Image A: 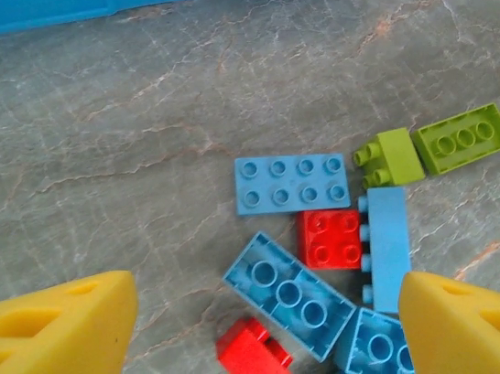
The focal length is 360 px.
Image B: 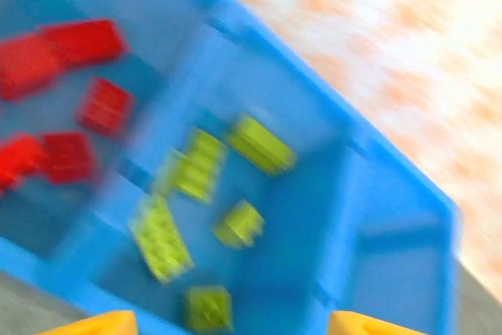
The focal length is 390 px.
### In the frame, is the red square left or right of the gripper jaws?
left

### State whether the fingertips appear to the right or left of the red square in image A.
left

